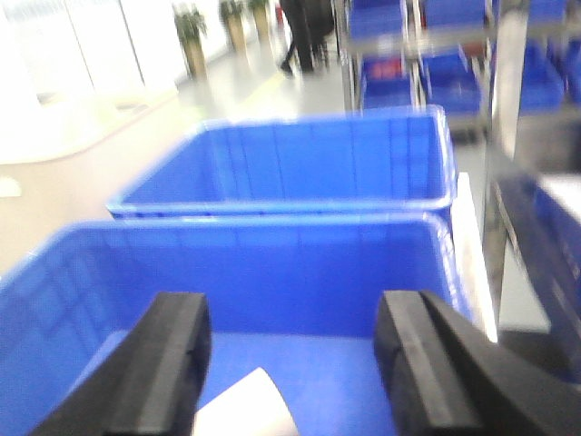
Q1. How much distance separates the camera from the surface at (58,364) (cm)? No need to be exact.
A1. 48 centimetres

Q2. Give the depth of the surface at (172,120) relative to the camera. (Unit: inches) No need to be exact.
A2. 31 inches

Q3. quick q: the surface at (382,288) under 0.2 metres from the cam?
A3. no

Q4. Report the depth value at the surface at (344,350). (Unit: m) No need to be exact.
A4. 0.50 metres

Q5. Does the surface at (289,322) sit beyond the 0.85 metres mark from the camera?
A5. no

